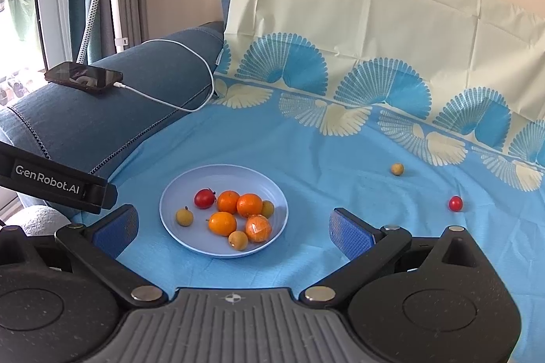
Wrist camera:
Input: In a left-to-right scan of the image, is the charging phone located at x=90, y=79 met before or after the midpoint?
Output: Before
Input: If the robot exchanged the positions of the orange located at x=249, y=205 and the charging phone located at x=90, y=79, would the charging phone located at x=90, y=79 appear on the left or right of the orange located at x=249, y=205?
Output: Right
